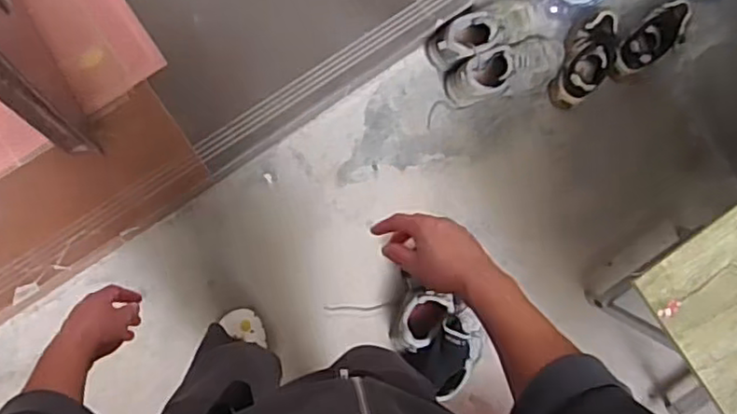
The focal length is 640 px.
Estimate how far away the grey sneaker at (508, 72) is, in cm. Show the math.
Edge pixels: (441, 87), (561, 55)
Actual size across the view ~ 29.6 cm
Size in pixels = sqrt((561 - 441)**2 + (87 - 55)**2) = 124 px
Distance from the camera = focal length * actual size / size in pixels = 640 * 29.6 / 124 = 152.8 cm
